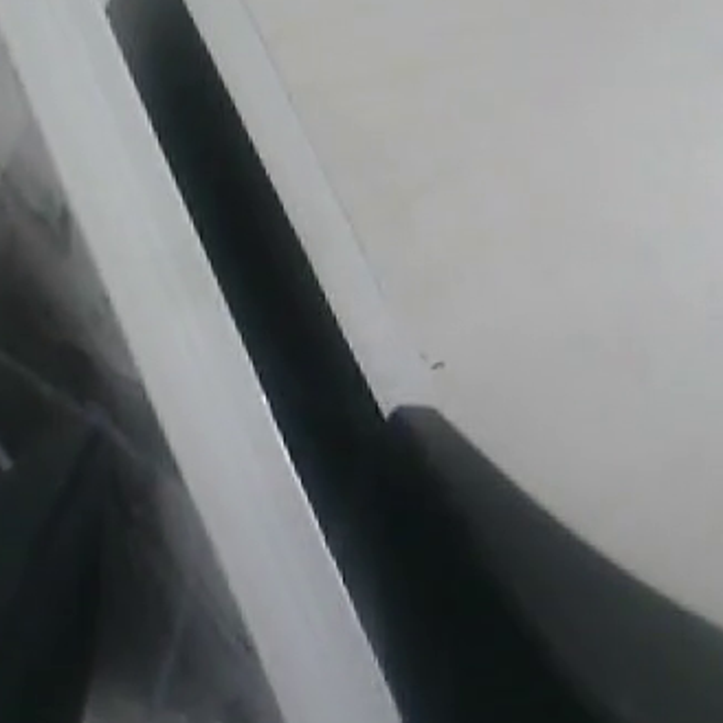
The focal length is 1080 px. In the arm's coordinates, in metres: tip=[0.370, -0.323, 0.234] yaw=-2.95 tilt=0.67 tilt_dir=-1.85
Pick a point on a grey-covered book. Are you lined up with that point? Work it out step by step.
Grey-covered book: pixel (181, 431)
Spot straight below the gripper: (132, 527)
Gap right in the image ~ 0.004 m
Gap up in the image ~ 0.015 m
Image right, in the arm's axes = (cos(yaw), sin(yaw)) = (cos(-2.95), sin(-2.95)) = (-0.982, -0.190)
Image up, in the arm's axes = (-sin(yaw), cos(yaw)) = (0.190, -0.982)
Move = gap right * image right + gap up * image up = 0.004 * (-0.982, -0.190) + 0.015 * (0.190, -0.982) = (-0.001, -0.015) m
Goal = tip + move = (0.370, -0.323) + (-0.001, -0.015) = (0.369, -0.338) m
Length of the move = sqrt((-0.001)**2 + (-0.015)**2) = 0.015 m
Lined up (within 0.02 m)? 0.015 < 0.02, so yes
